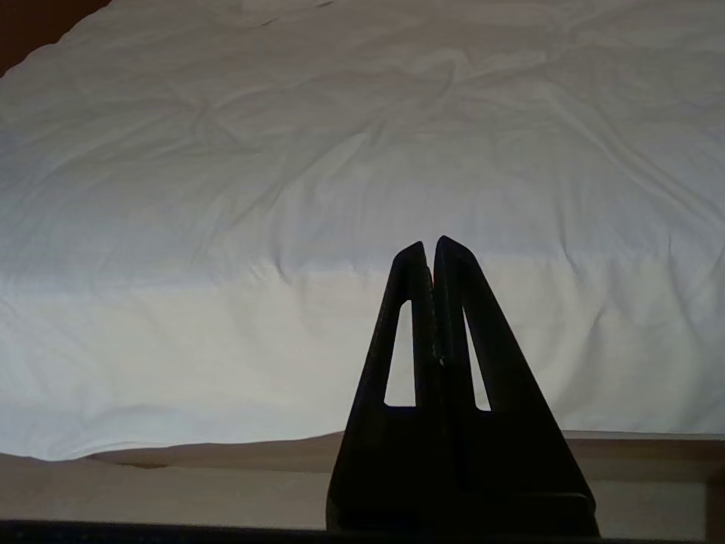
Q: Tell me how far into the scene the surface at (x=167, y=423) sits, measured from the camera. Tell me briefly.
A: The estimated depth of the surface at (x=167, y=423) from the camera is 578 mm.
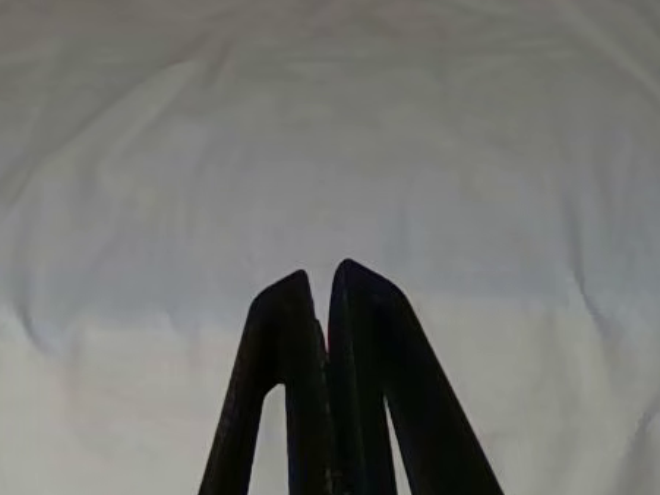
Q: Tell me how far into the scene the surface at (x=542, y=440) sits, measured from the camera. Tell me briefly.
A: The estimated depth of the surface at (x=542, y=440) from the camera is 410 mm.
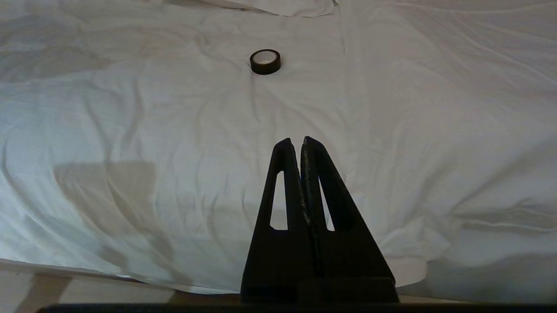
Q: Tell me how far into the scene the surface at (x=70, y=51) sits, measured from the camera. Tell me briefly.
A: The estimated depth of the surface at (x=70, y=51) from the camera is 553 mm.
